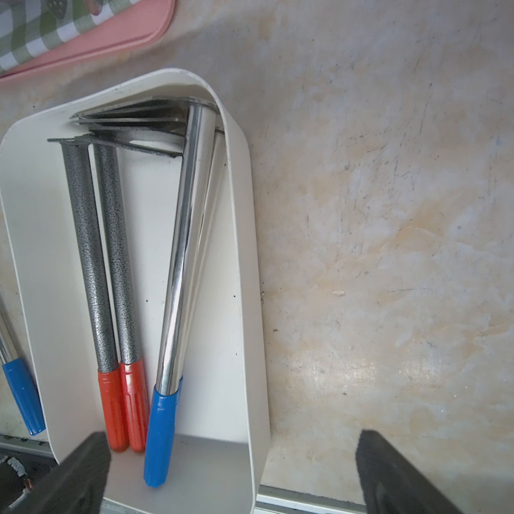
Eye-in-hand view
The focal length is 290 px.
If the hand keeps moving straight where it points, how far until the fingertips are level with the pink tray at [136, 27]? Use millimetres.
Around 297 mm to go.
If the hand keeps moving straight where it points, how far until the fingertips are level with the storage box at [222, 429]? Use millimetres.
Around 159 mm to go.
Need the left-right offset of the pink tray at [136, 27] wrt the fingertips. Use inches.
Best guess: 4.1 in to the left.
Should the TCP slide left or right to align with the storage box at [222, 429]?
Left, judging by the image.
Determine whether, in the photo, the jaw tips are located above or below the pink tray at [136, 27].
In the photo, the jaw tips are below the pink tray at [136, 27].
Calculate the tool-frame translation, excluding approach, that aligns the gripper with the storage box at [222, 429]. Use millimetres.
Move the gripper 18 mm to the left and 213 mm down.
